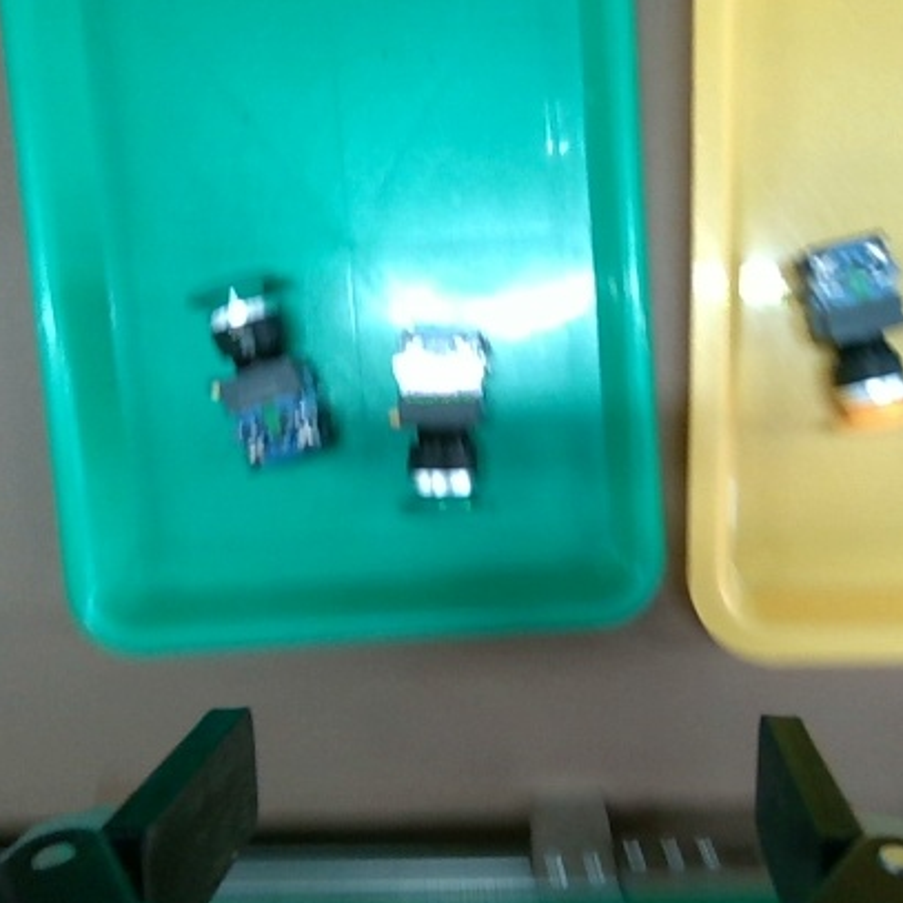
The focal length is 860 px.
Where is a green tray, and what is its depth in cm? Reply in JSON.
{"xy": [356, 94], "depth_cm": 36.6}
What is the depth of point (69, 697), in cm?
38.6
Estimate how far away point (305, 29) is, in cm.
36.3
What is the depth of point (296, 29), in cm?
36.3
